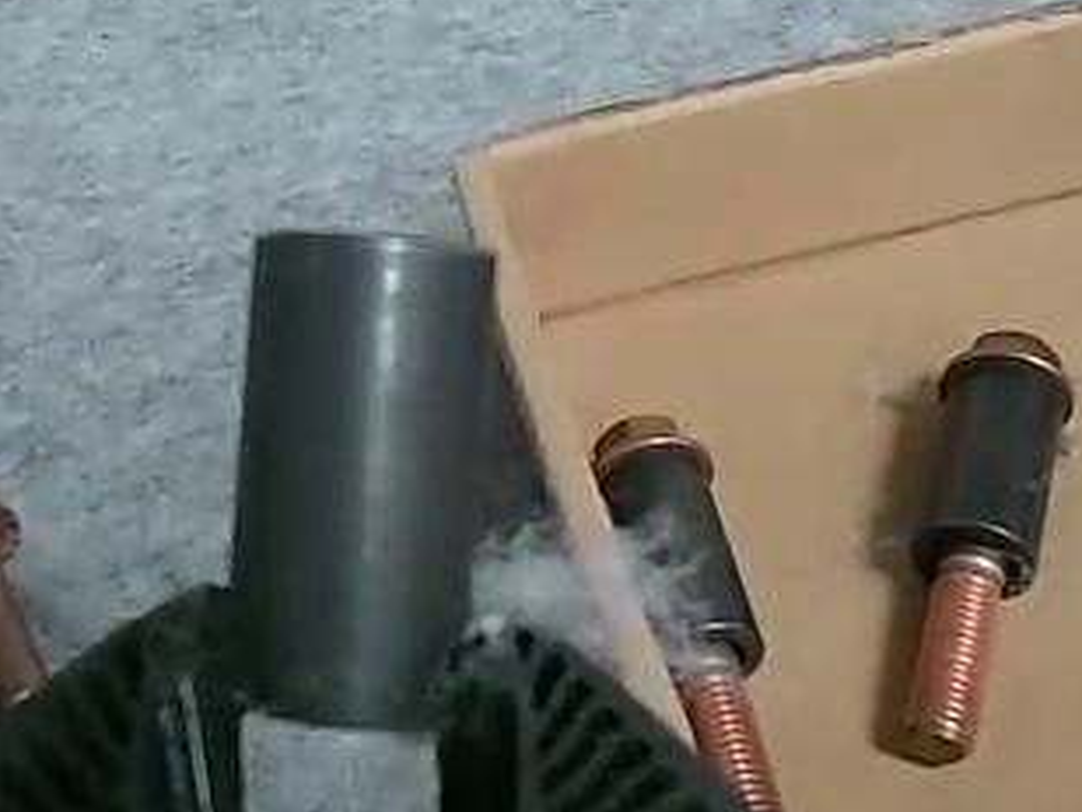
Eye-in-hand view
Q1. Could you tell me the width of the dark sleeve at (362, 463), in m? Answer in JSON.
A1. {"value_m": 0.020}

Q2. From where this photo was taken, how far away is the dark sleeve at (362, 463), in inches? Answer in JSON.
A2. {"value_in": 4.9}

